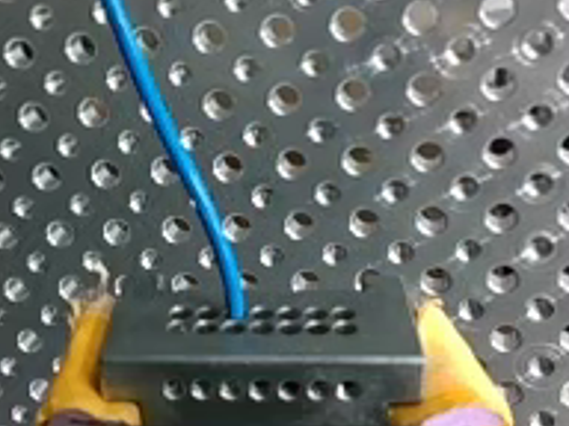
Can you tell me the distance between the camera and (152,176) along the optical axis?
0.276 meters

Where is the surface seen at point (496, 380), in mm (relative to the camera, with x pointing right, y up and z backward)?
(67, -53, -285)

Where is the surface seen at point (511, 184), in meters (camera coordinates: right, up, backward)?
(0.065, 0.008, -0.259)

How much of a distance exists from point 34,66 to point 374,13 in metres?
0.104

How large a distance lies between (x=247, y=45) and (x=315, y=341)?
0.157 metres

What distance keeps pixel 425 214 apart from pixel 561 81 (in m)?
0.055

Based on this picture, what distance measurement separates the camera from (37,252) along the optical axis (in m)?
0.295

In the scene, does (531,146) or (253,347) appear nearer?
(253,347)

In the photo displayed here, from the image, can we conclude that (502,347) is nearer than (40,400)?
Yes

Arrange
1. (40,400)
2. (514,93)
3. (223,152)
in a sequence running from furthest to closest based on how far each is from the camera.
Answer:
(40,400) > (223,152) > (514,93)

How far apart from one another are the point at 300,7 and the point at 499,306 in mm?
108

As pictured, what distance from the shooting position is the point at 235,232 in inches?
11.07

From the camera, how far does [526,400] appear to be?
28.6 cm

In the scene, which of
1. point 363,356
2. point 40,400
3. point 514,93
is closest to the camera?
point 363,356

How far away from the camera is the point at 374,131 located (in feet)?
0.853

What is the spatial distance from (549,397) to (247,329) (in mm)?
193

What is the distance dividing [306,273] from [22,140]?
9.9 centimetres

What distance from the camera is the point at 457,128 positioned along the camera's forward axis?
257mm

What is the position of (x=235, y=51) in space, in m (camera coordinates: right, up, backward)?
(-0.014, 0.047, -0.257)

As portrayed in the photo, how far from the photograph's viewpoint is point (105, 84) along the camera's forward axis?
26.7 centimetres

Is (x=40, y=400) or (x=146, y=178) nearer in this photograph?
(x=146, y=178)

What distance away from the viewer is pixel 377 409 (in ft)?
0.370

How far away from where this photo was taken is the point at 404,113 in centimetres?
25.7
